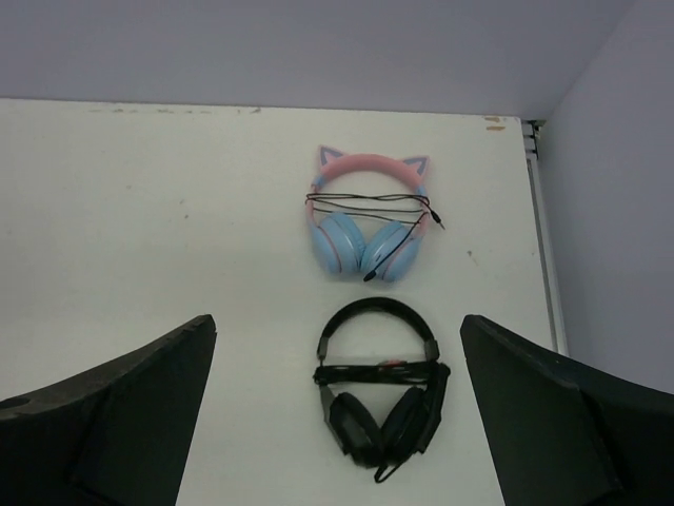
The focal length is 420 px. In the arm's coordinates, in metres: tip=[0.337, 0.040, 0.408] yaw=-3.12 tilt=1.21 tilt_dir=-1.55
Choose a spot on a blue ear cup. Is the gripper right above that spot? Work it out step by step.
Blue ear cup: at (338, 237)
Going straight down, the gripper lands at: (338, 390)
Gap right in the picture ≈ 0.002 m
Gap up in the picture ≈ 0.183 m
Picture right, in the arm's axes = (cos(yaw), sin(yaw)) = (cos(-3.12), sin(-3.12)) = (-1.000, -0.022)
Picture up, in the arm's axes = (-sin(yaw), cos(yaw)) = (0.022, -1.000)
Move = gap right × picture right + gap up × picture up = 0.002 × (-1.000, -0.022) + 0.183 × (0.022, -1.000) = (0.002, -0.183) m
New position = tip + move = (0.337, 0.040) + (0.002, -0.183) = (0.339, -0.143) m
Distance to move = √(0.002² + (-0.183)²) = 0.183 m
Lined up (within 0.02 m)? 0.183 ≥ 0.02, so no
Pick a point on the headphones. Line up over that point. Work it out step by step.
Headphones: at (382, 448)
Going straight down, the gripper lands at: (338, 390)
Gap right in the picture ≈ 0.050 m
Gap up in the picture ≈ -0.065 m
Picture right, in the arm's axes = (cos(yaw), sin(yaw)) = (cos(-3.12), sin(-3.12)) = (-1.000, -0.022)
Picture up, in the arm's axes = (-sin(yaw), cos(yaw)) = (0.022, -1.000)
Move = gap right × picture right + gap up × picture up = 0.050 × (-1.000, -0.022) + (-0.065) × (0.022, -1.000) = (-0.051, 0.064) m
New position = tip + move = (0.337, 0.040) + (-0.051, 0.064) = (0.286, 0.104) m
Distance to move = √((-0.051)² + 0.064²) = 0.082 m
Lined up before moving (within 0.02 m)? 0.082 ≥ 0.02, so no
